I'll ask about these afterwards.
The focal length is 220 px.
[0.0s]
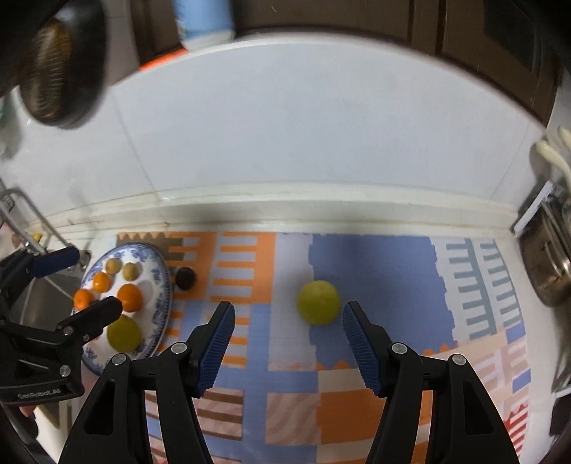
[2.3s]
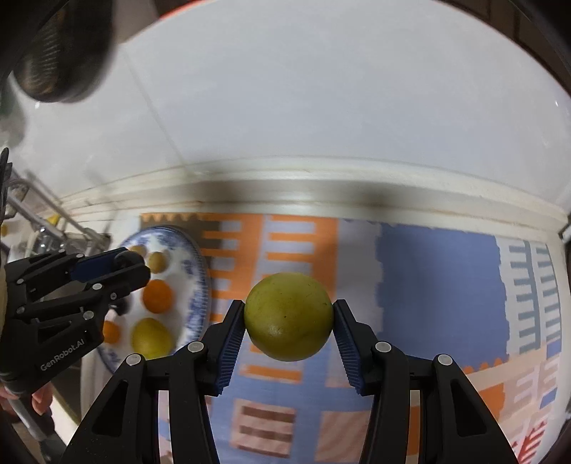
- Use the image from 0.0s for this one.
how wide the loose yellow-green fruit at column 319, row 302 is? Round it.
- approx. 2 inches
